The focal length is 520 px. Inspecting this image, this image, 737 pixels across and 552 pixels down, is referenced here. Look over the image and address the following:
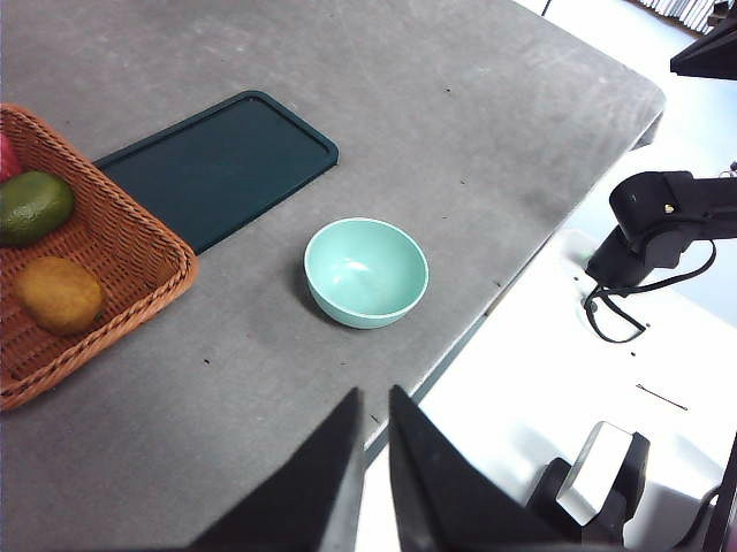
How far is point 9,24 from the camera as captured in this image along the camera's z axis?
2.232 feet

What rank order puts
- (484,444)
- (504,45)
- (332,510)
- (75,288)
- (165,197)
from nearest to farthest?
(332,510)
(75,288)
(484,444)
(165,197)
(504,45)

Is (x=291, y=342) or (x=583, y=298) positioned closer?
(x=291, y=342)

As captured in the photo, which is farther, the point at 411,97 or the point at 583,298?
the point at 411,97

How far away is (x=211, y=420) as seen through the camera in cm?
43.7

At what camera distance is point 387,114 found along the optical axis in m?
0.735

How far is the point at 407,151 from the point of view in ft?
2.283

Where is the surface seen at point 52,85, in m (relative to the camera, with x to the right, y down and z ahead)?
(-0.391, -0.230, 0.631)

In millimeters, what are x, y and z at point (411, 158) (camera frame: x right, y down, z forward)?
(45, -157, 690)

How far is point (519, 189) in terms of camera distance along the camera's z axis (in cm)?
69.8

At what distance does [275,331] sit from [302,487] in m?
0.428

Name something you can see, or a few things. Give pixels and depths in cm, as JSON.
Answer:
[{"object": "wicker basket", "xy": [108, 247], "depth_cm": 49.9}, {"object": "green fruit", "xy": [33, 208], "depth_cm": 46.0}, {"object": "table", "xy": [484, 127], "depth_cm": 76.3}, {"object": "dark tray", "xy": [219, 167], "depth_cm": 60.4}, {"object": "mint-green bowl", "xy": [366, 273], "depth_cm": 55.9}, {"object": "brownish-orange fruit", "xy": [58, 294], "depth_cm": 41.6}]

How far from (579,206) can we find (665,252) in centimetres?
18.4

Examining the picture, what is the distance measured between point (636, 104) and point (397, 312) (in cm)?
66.9

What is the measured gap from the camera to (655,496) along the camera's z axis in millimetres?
475

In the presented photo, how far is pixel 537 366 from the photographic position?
21.07 inches

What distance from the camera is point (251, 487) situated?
0.414 m

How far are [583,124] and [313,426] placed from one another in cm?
64.2
